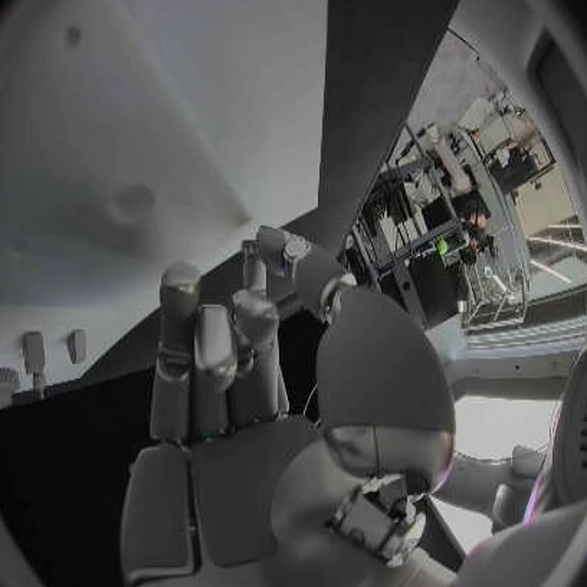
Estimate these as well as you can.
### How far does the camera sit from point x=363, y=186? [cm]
17.5 centimeters

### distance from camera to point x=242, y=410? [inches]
3.3 inches

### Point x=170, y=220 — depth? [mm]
83 millimeters

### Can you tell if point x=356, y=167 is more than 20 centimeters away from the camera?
Nope

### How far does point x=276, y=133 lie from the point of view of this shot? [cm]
7.6 centimeters

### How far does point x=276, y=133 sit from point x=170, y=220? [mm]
61 millimeters

